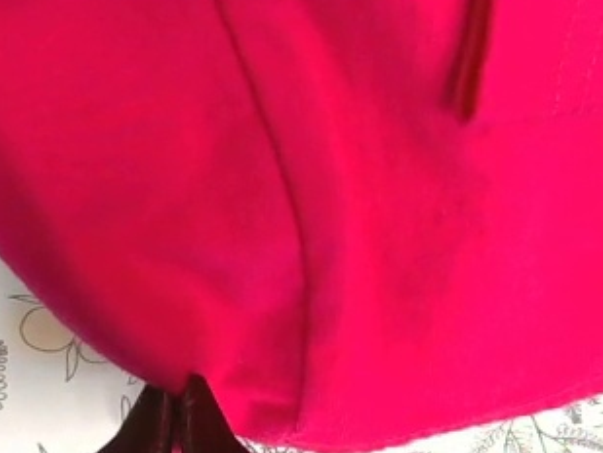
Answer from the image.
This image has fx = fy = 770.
Q: Work out which of pixel (256, 362) and pixel (486, 411) is closer to the camera. Answer in a sentence.
A: Of pixel (256, 362) and pixel (486, 411), the camera is closer to pixel (256, 362).
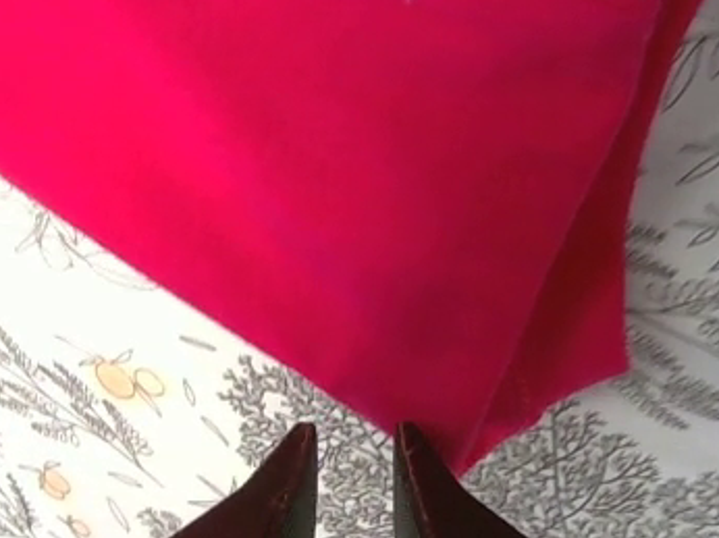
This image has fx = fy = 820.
Q: Work out which of pixel (699, 377) and pixel (306, 350) is closer to the camera. Answer in a sentence.
A: Of pixel (699, 377) and pixel (306, 350), the camera is closer to pixel (699, 377).
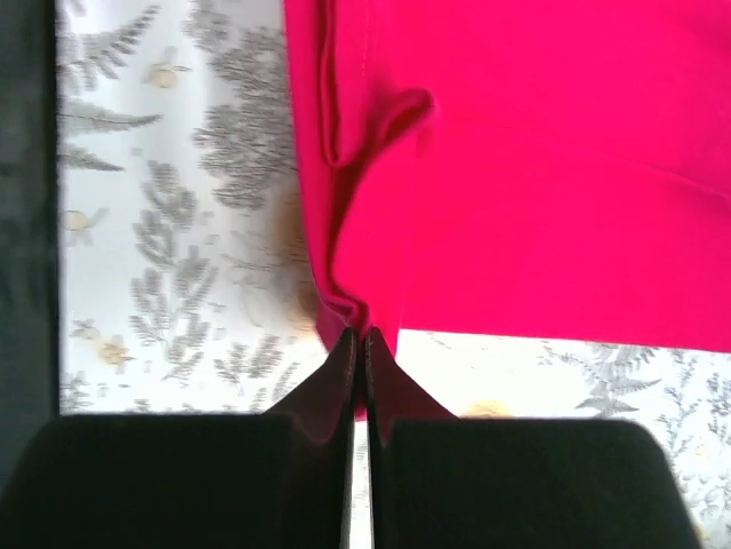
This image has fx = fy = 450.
Q: Work out which of pixel (205, 232) and pixel (555, 302) is closer to the camera. Answer in a sentence.
A: Of pixel (205, 232) and pixel (555, 302), the camera is closer to pixel (205, 232).
